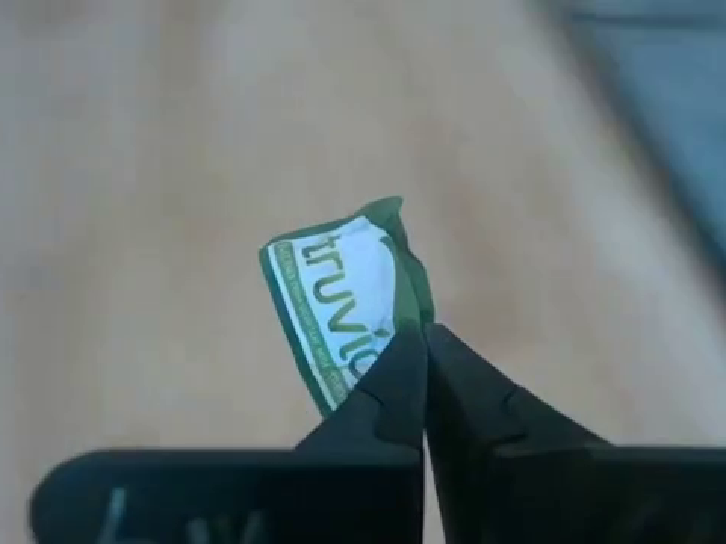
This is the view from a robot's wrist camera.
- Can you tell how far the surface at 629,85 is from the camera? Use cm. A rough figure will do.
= 51
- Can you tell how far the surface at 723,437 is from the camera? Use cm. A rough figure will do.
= 34
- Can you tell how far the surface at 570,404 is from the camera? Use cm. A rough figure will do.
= 33
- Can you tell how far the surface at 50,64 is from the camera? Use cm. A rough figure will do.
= 35
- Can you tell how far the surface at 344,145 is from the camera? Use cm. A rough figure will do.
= 38
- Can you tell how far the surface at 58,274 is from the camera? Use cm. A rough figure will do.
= 29
